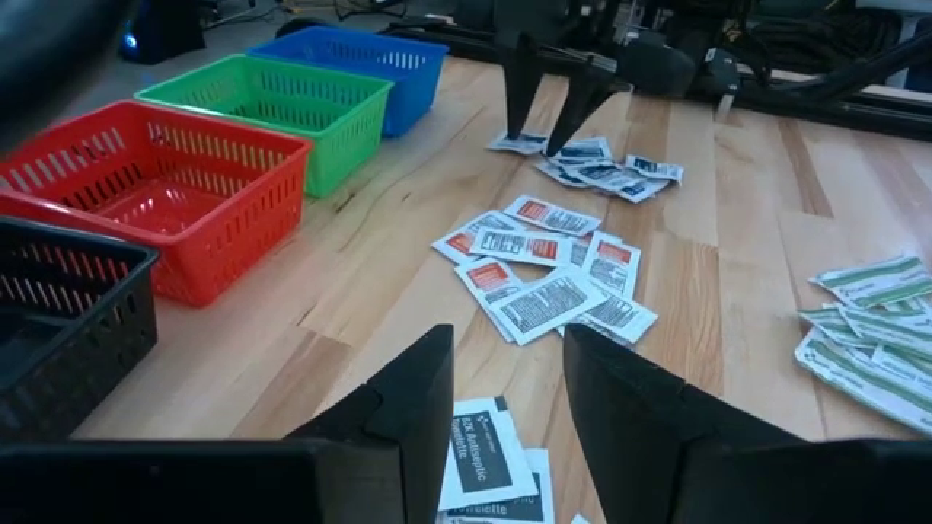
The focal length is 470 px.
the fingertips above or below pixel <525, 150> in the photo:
below
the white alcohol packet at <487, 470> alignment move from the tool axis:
0.003 m left, 0.087 m down
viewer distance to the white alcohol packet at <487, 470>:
0.190 m
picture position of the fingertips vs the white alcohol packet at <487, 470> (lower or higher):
higher
